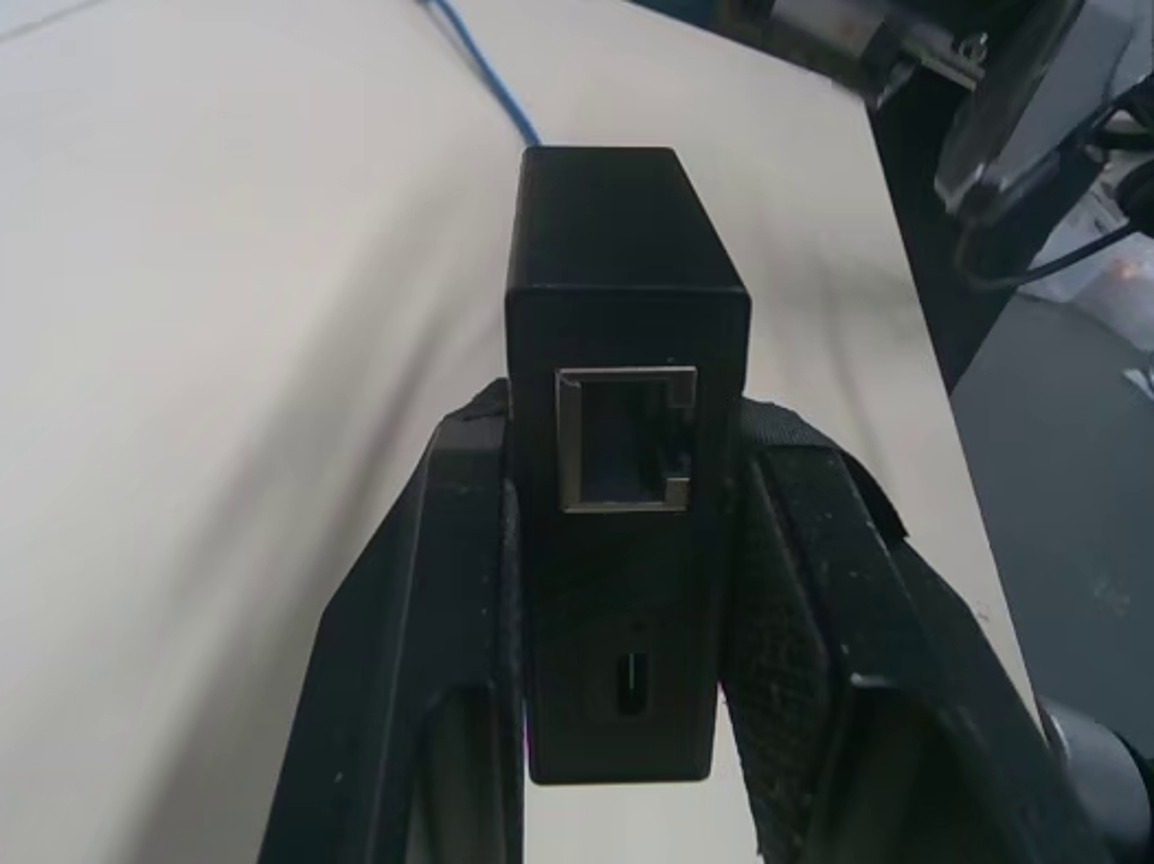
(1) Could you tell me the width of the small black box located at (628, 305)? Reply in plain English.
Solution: The true width of the small black box located at (628, 305) is 1.9 cm.
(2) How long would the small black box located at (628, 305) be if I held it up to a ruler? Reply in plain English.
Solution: The maximum extent of the small black box located at (628, 305) is roughly 7.2 cm.
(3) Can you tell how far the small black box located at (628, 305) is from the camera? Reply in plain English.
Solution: The z-distance from the camera to the small black box located at (628, 305) is 7.2 cm.
